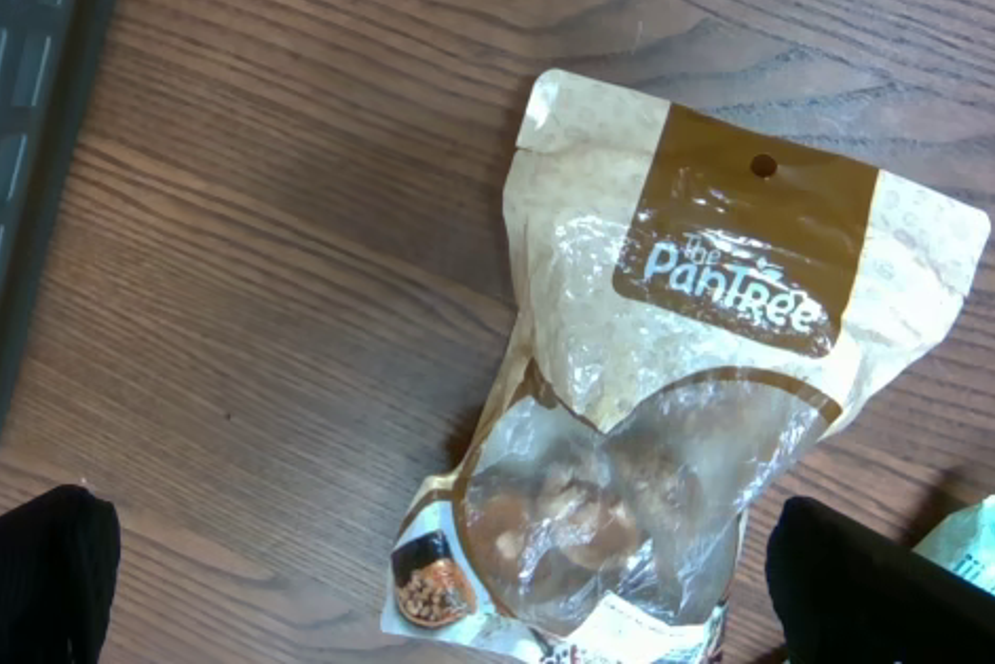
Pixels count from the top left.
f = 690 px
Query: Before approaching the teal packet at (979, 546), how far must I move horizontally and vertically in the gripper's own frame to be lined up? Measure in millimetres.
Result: right: 180 millimetres, down: 105 millimetres
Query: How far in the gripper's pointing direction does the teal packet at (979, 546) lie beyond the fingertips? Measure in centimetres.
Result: ~9.4 centimetres
